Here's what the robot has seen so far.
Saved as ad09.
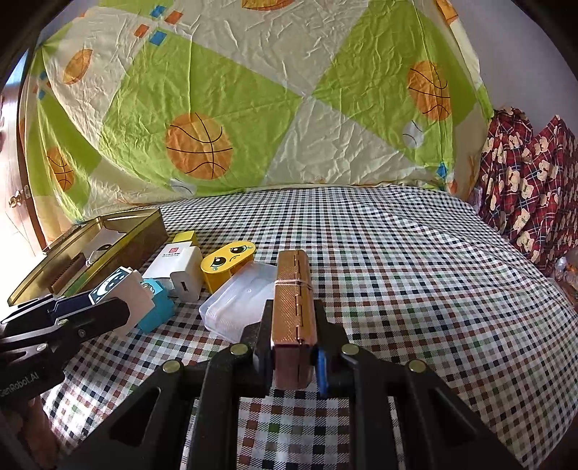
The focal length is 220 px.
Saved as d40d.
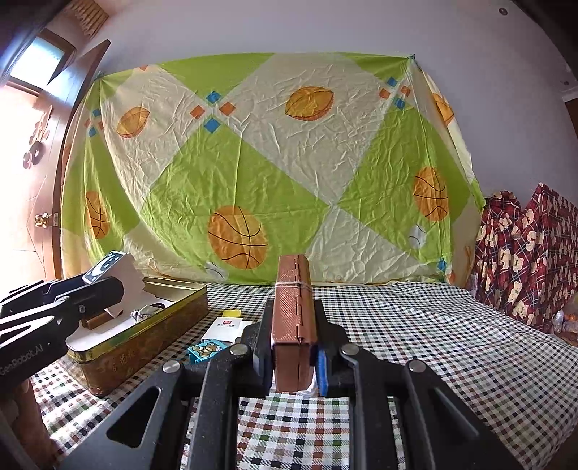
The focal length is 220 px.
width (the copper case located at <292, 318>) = 1.8 centimeters
